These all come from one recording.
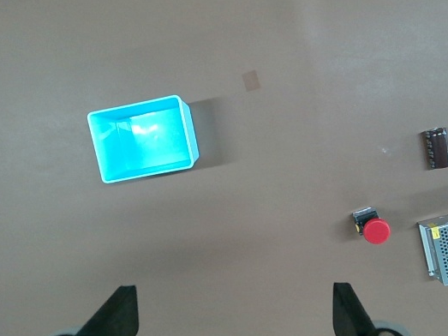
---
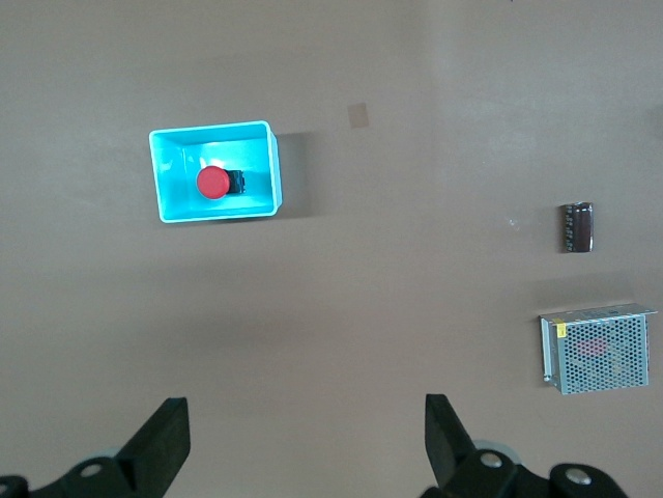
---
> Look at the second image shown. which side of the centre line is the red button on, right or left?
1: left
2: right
1
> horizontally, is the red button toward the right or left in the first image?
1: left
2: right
2
